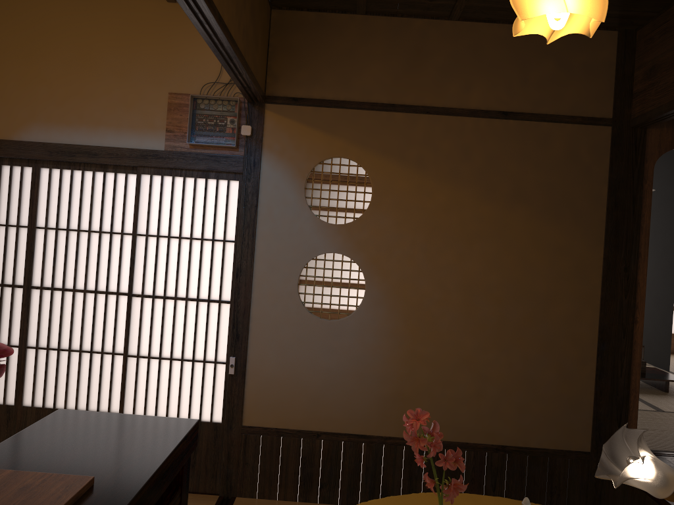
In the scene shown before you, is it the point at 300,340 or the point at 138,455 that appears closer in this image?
the point at 138,455

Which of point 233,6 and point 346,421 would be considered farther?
point 346,421

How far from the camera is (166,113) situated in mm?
3636

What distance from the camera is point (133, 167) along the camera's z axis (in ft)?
12.1

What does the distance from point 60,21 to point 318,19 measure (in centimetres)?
162

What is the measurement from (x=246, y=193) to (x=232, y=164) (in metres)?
0.21

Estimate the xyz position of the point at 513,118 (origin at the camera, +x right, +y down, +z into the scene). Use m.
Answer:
(1.09, -0.72, 3.59)

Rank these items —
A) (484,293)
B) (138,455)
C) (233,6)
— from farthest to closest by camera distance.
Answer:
(484,293), (233,6), (138,455)

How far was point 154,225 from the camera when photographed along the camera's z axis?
18.2 ft

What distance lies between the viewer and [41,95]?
3.65 meters

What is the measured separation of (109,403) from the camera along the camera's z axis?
144 inches

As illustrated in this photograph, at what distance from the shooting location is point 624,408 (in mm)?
3562

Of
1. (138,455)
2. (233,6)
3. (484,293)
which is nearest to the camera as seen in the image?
(138,455)

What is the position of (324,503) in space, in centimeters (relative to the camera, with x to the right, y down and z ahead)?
(-7, 165, 358)

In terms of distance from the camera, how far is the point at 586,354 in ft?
11.7

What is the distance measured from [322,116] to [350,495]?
7.69 ft

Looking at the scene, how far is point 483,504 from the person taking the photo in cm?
214

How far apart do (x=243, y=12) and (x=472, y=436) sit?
275cm

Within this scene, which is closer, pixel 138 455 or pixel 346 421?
pixel 138 455

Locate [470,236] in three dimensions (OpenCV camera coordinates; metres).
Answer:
(0.83, 0.00, 3.60)

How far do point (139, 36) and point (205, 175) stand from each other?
38.0 inches

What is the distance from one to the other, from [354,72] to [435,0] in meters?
0.62

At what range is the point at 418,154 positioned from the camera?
3.61 m
